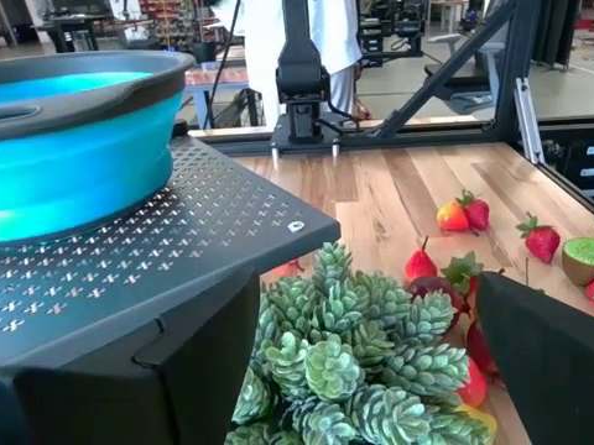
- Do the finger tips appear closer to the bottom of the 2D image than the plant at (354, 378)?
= no
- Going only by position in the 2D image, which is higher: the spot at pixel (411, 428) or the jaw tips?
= the jaw tips
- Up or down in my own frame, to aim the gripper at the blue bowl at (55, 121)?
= up
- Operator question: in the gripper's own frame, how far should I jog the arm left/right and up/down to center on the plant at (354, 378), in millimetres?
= left: 3 and down: 40
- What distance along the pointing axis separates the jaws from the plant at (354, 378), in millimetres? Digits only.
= 14
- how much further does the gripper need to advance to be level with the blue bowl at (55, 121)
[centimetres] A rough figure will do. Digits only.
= 7
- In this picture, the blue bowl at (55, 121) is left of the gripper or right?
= left
